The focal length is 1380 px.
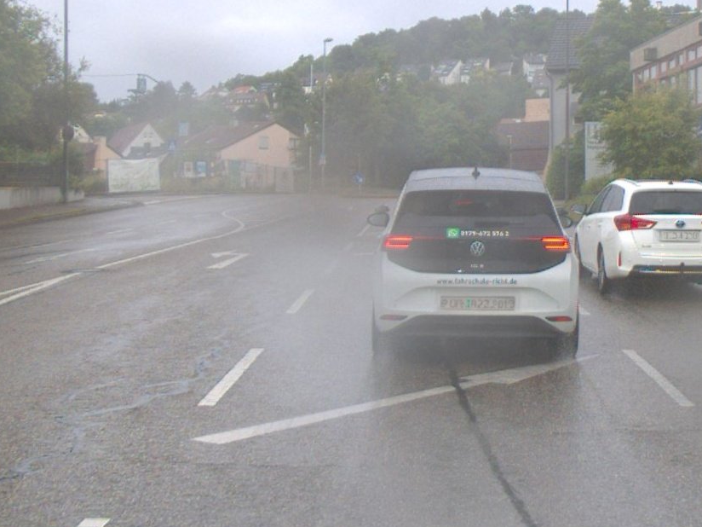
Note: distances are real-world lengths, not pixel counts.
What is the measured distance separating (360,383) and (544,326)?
1.58m

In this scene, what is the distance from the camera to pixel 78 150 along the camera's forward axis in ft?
191

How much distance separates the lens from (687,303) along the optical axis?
16647 mm

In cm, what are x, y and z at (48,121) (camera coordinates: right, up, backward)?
(-1122, 507, -5214)

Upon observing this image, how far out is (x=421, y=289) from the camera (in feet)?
35.5

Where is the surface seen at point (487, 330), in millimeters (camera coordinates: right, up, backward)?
(1083, -502, -10861)

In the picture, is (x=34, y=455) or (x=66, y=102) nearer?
(x=34, y=455)

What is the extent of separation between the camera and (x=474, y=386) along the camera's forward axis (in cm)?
1062

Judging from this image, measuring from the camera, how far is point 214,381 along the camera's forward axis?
10357 millimetres

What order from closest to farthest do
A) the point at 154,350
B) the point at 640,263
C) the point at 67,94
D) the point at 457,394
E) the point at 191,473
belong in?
the point at 191,473
the point at 457,394
the point at 154,350
the point at 640,263
the point at 67,94

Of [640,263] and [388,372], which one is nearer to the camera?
[388,372]

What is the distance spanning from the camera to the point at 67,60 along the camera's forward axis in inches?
2145

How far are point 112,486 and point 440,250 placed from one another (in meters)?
4.46

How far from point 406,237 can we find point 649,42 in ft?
173

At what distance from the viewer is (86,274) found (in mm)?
20807

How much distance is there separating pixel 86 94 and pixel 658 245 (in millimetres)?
38343

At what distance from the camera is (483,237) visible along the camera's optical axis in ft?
35.7

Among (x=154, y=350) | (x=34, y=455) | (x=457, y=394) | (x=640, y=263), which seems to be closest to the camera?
(x=34, y=455)

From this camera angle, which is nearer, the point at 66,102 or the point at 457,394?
the point at 457,394

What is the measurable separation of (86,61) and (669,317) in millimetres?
37975

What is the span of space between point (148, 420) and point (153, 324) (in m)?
5.25

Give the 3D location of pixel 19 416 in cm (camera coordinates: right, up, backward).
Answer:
(-209, -91, -901)

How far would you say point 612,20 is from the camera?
67436 mm
